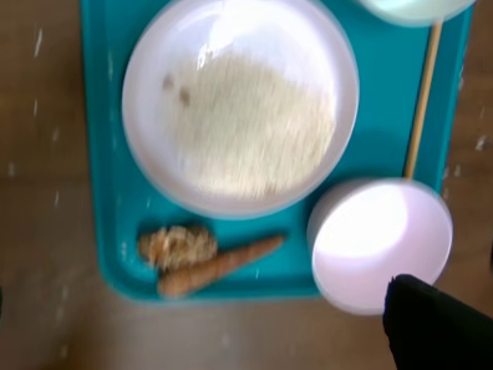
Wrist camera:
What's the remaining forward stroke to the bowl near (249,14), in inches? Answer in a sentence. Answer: It's 9.8 inches.
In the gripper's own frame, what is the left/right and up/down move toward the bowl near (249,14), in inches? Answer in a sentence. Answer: I'd say 1.7 inches right and 1.1 inches up.
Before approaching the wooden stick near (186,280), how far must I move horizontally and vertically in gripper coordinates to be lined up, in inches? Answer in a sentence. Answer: Go 0.3 inches left and 7.3 inches down.
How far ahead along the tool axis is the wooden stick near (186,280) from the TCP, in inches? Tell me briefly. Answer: Around 7.5 inches to go.
